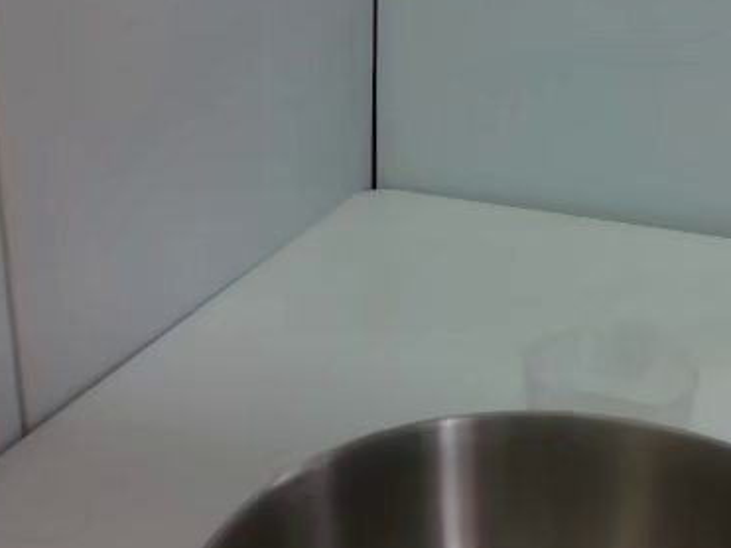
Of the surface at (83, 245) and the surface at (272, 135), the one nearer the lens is the surface at (83, 245).
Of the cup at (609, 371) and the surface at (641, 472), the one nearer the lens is the surface at (641, 472).
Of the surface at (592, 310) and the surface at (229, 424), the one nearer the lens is the surface at (229, 424).
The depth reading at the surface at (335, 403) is 24.2 inches.
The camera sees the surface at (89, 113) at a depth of 23.0 inches.
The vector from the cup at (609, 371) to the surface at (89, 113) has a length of 11.1 inches.
